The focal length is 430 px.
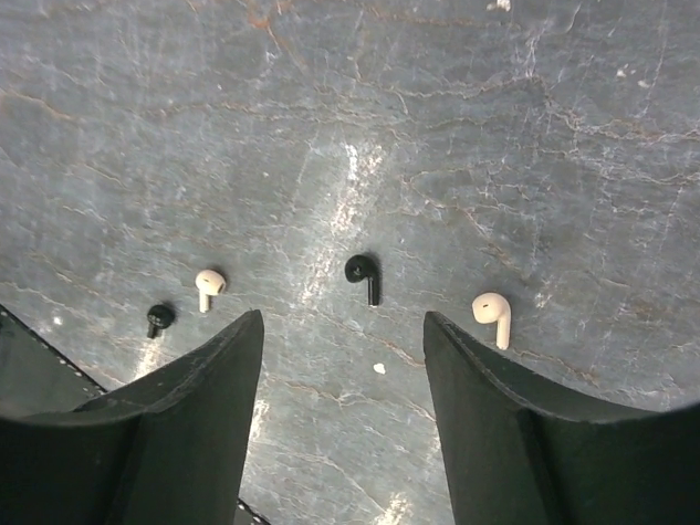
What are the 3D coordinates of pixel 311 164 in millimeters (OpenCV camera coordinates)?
(-23, -58, 254)

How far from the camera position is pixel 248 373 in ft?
0.411

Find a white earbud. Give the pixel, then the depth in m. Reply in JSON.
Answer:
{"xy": [493, 313], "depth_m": 0.218}

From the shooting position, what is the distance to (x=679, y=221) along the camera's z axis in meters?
0.196

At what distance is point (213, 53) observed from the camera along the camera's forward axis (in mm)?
265

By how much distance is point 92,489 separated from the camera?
2.17 inches

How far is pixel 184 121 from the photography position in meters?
0.280

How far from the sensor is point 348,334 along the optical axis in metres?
0.261

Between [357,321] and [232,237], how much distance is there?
0.322 ft

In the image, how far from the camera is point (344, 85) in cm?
24.0

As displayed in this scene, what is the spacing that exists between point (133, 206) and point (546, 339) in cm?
28.0

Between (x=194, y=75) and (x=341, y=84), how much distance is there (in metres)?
0.101

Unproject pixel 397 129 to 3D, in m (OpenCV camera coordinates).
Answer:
(0.026, -0.072, 0.234)

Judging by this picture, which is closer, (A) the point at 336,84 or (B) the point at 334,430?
(A) the point at 336,84

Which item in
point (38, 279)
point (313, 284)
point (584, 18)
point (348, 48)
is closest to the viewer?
point (584, 18)

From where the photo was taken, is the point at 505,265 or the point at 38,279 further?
the point at 38,279

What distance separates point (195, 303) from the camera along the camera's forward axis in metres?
0.298

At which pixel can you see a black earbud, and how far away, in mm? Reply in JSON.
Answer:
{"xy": [158, 317], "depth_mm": 300}

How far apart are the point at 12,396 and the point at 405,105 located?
0.415 metres
